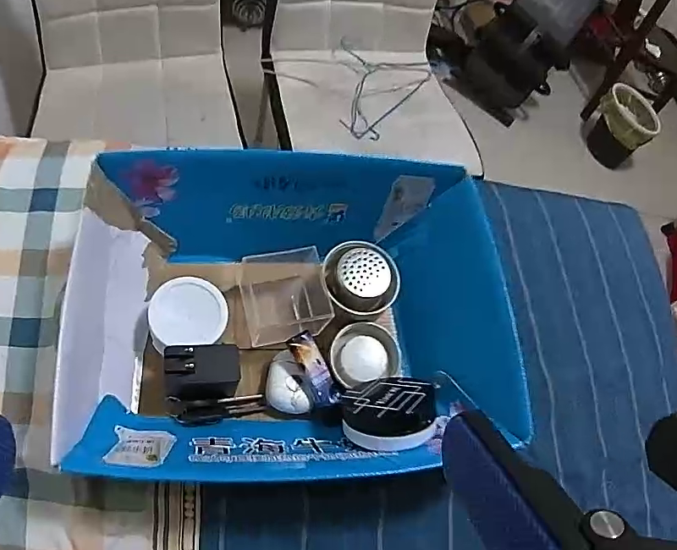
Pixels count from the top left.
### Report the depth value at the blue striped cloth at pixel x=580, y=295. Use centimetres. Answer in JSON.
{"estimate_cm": 57.8}

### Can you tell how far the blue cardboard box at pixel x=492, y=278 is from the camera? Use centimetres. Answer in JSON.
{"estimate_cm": 42.1}

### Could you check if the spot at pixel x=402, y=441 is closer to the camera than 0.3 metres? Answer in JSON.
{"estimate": false}

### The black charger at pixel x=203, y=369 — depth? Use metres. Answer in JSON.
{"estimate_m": 0.380}

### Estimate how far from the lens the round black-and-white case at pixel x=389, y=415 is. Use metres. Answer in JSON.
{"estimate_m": 0.363}

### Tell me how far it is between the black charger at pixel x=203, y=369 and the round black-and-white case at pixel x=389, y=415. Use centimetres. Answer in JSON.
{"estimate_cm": 14.4}

